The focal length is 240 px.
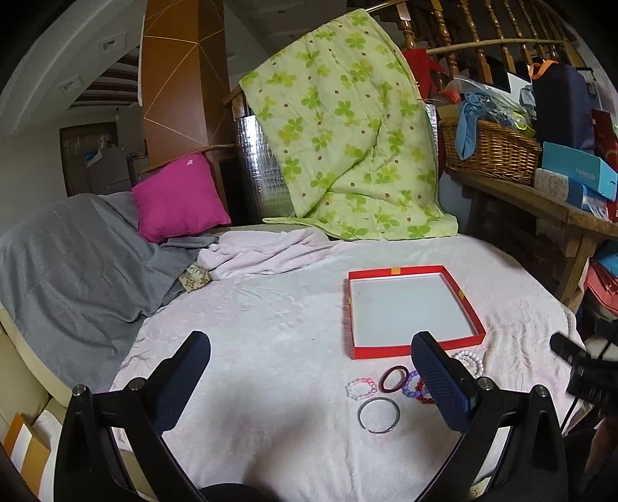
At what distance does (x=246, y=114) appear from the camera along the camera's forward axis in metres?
1.032

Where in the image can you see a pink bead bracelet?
(361, 387)

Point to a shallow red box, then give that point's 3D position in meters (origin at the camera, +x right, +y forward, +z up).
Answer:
(412, 310), at (0.226, 0.476, -0.100)

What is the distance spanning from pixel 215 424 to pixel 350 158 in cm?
106.3

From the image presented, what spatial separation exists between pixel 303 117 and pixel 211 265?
78.2 centimetres

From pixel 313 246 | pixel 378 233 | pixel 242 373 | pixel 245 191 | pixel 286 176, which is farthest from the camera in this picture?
pixel 245 191

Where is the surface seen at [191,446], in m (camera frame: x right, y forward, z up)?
(-0.186, 0.258, -0.288)

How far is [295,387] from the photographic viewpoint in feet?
1.184

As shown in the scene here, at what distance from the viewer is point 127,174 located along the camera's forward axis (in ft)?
10.488

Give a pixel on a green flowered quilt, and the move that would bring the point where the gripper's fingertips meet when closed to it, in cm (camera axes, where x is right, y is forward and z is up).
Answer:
[348,135], offset (17.7, 80.8, 61.3)

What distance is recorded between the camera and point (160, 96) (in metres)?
0.764

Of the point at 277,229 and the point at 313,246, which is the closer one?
the point at 313,246

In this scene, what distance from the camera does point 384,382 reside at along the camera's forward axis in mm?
343

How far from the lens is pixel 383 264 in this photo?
68.6cm

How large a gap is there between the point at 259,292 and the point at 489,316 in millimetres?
598

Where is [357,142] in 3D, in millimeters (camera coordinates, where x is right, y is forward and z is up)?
(220, 951, 553)

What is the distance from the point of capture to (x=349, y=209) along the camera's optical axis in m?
1.010

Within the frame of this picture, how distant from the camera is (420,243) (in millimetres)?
794

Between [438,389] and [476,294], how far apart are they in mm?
562

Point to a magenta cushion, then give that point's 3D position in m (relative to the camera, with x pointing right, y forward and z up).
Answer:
[180, 199], at (-0.508, 0.813, 0.259)

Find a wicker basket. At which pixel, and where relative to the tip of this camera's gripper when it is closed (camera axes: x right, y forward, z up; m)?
(491, 151), offset (0.663, 0.463, 0.448)

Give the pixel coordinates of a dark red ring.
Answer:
(393, 379)

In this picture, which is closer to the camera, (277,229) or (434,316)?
(434,316)
